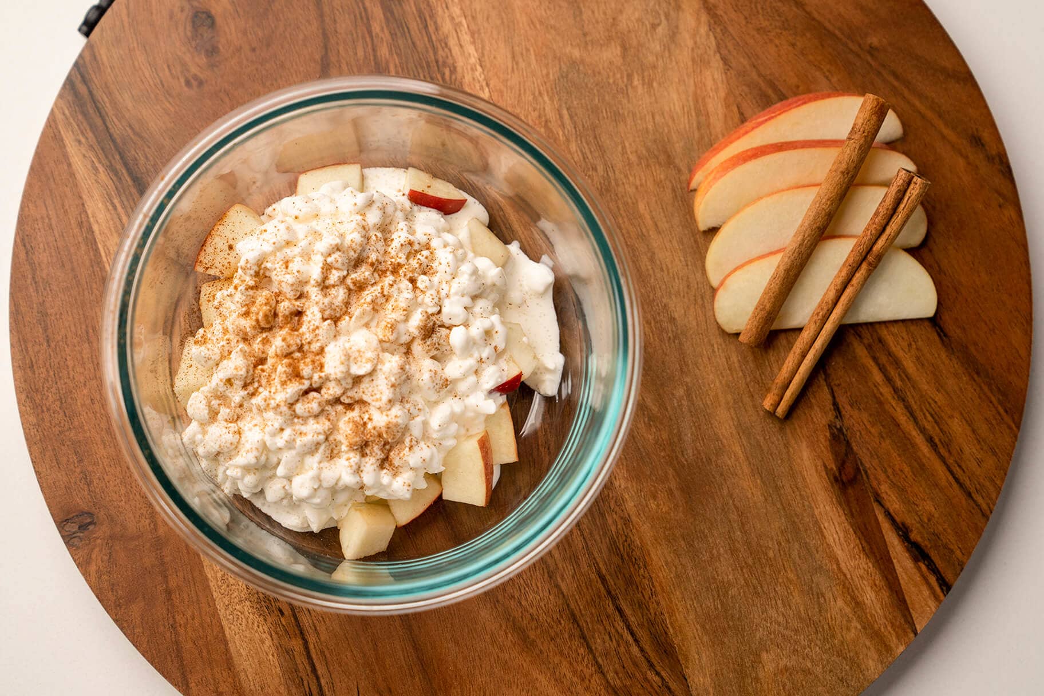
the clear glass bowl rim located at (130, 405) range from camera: 271 mm
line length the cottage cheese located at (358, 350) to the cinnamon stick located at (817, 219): 143 mm
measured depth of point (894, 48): 311 mm
